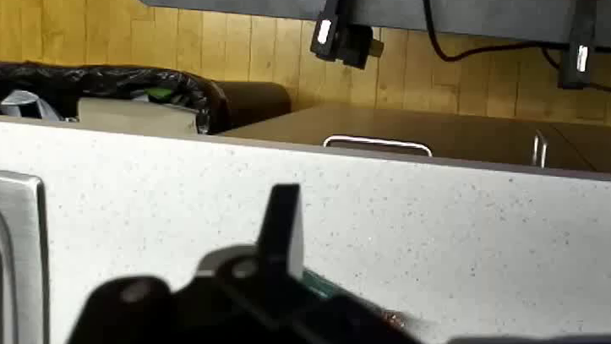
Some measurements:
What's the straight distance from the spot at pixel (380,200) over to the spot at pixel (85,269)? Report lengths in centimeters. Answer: 26.1 cm
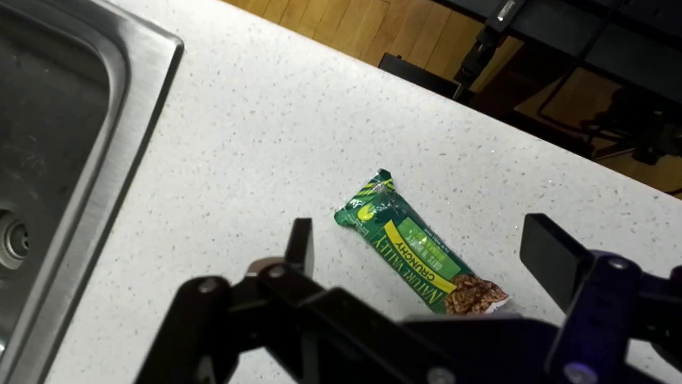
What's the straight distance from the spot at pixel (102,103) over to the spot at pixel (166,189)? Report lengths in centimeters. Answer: 22.2 cm
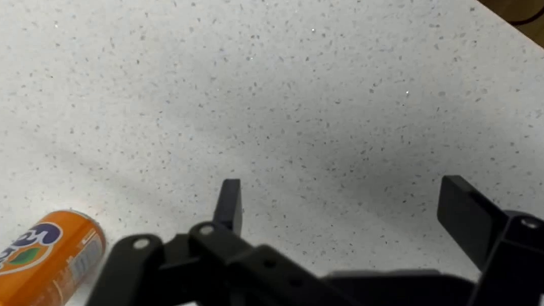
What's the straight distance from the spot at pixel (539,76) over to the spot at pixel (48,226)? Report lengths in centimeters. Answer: 35.7 cm
